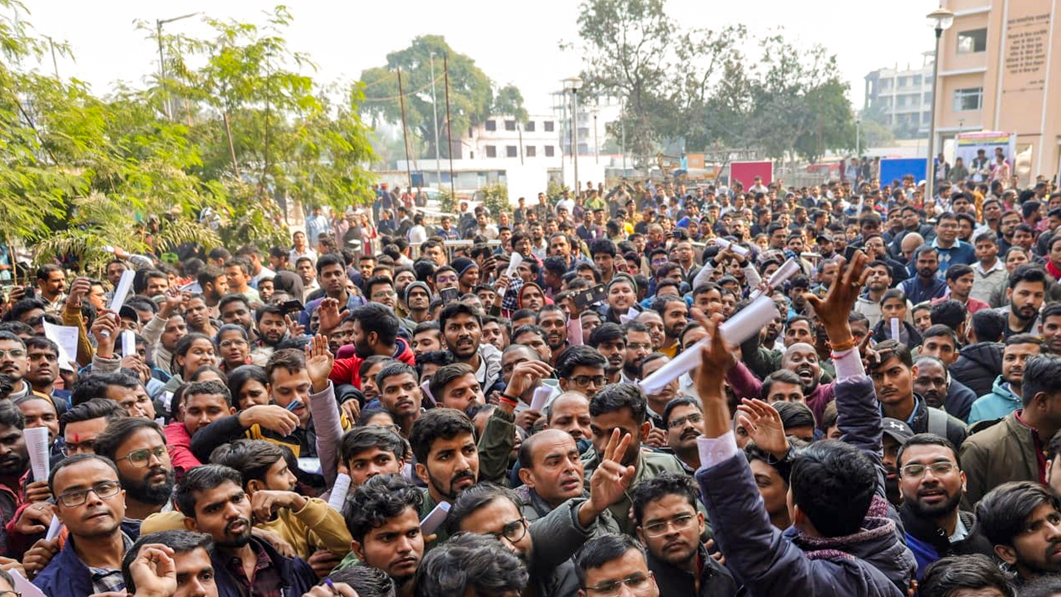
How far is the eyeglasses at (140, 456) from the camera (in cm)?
412.1
